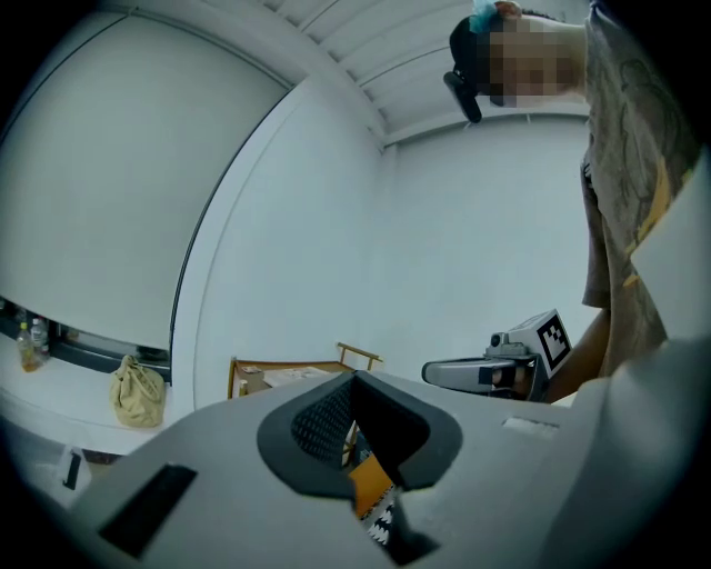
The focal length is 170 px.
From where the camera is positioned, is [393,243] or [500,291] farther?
[393,243]

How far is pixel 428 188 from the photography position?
1.16m

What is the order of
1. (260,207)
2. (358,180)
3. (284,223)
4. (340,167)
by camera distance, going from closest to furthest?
(260,207) → (284,223) → (340,167) → (358,180)

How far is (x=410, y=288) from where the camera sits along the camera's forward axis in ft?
3.50

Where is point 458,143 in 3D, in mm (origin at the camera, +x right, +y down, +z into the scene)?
(898, -1234, 1073)

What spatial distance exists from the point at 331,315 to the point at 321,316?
0.267ft

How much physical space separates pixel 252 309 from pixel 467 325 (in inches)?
43.03

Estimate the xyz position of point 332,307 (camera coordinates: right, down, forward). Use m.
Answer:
(-0.147, 0.146, 1.070)

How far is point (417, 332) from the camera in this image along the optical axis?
37.95 inches

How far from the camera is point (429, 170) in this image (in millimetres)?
1199

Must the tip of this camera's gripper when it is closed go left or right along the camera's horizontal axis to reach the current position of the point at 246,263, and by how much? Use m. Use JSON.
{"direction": "left", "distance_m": 0.500}

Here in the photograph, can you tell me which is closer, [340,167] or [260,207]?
[260,207]

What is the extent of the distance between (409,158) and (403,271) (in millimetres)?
1175

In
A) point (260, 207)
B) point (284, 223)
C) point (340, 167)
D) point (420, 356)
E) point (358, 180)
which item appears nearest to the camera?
point (260, 207)

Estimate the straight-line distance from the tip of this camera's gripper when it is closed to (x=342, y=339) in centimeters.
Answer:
109.6

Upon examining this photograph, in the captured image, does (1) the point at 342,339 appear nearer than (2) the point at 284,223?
No

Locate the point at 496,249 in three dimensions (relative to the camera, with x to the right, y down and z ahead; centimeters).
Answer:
(80.6, -20.3, 79.0)

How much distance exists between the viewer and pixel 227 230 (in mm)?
602

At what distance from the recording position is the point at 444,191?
1072 millimetres

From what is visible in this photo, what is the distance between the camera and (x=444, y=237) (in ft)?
3.28

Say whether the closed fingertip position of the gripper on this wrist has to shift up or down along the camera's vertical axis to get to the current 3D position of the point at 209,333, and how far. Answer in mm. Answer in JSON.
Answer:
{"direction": "down", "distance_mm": 153}

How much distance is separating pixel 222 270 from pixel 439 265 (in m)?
1.15

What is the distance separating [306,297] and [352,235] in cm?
56.9

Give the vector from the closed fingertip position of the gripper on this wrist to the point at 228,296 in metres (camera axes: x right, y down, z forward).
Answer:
(-0.556, -0.004, 0.513)

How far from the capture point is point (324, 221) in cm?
99.7

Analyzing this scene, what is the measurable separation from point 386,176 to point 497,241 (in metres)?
1.11

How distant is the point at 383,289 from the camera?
1.19 meters
